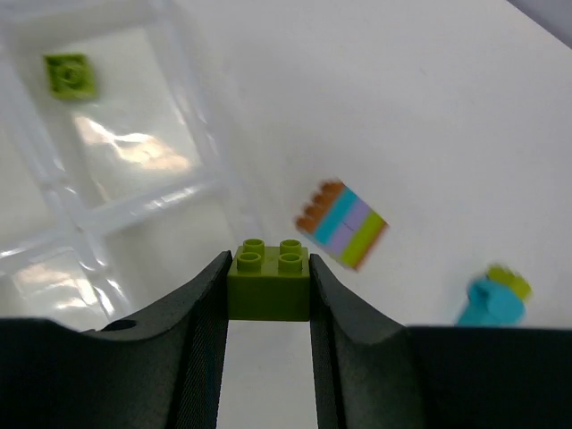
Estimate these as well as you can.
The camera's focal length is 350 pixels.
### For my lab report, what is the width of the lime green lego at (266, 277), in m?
0.03 m

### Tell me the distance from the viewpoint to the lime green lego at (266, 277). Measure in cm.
11 cm

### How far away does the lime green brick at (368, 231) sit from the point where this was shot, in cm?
38 cm

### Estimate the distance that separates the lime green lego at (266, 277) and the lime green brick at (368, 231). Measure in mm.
280 mm

